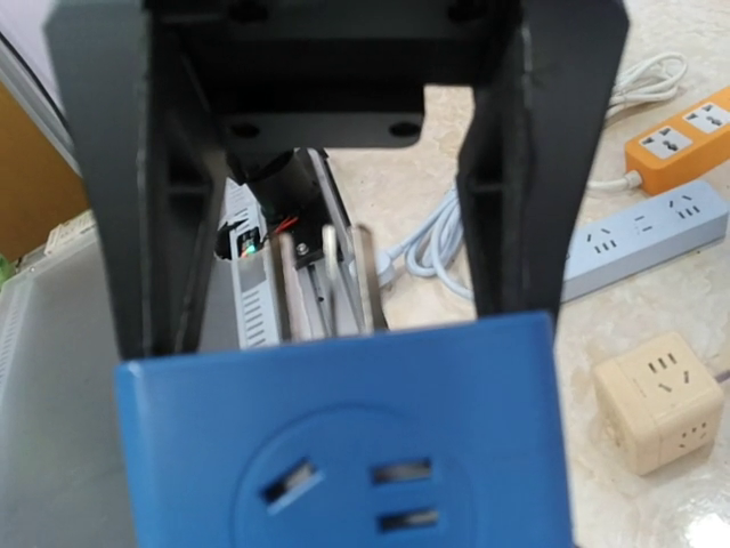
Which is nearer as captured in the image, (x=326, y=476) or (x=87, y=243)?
(x=326, y=476)

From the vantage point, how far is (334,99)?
0.13 metres

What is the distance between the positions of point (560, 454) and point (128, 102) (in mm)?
80

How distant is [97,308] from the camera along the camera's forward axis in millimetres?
676

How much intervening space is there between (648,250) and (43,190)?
100.1 centimetres

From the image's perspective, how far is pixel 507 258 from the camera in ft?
0.31

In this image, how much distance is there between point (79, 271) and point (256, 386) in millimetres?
788

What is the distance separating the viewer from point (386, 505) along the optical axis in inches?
2.59

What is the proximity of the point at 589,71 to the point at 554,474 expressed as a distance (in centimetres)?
6.2

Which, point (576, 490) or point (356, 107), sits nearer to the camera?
point (356, 107)

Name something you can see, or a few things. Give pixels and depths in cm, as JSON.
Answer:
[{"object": "cube", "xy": [342, 434], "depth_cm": 6.7}]

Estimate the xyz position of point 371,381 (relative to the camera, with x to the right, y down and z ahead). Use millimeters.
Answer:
(1, 13, 67)

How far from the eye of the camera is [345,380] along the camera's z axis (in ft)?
0.22

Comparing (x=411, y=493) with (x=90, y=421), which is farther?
(x=90, y=421)

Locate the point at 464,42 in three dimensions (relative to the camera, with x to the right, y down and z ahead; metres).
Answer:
(0.020, -0.044, 0.106)

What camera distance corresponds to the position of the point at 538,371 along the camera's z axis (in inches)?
2.70

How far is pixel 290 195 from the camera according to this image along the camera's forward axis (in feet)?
1.99

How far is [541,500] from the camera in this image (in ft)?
0.22
